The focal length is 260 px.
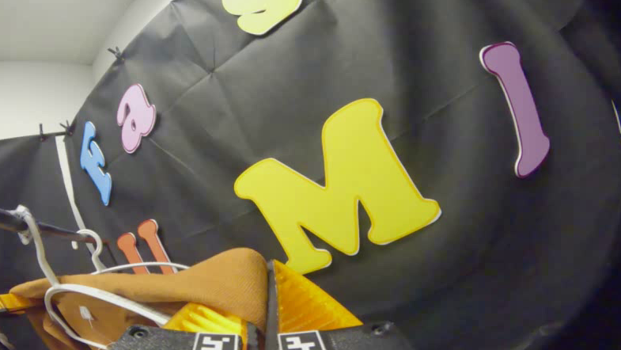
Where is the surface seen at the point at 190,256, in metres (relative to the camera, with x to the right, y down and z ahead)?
(-0.304, 0.252, 0.584)

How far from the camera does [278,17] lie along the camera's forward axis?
49.6 cm

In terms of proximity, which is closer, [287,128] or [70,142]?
[287,128]

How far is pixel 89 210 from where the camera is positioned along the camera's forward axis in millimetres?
750

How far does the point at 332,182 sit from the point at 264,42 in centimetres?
39.3

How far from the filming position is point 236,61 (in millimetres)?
539

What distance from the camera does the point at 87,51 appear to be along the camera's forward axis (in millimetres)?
1228

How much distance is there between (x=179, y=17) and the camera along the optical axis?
22.30 inches

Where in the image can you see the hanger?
(91,298)

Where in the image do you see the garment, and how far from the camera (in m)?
(217,282), 0.106 m

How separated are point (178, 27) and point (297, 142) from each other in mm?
570

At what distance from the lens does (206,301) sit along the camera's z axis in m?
0.09

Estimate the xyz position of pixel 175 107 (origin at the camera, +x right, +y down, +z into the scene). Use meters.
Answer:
(-0.360, -0.208, 0.594)

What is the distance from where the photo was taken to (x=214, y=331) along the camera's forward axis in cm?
7.3

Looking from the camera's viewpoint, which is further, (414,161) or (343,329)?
(414,161)

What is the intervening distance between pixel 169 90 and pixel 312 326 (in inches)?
28.78

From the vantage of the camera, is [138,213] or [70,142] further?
[70,142]

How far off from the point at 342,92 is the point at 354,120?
71mm

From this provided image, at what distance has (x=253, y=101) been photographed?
1.732 ft
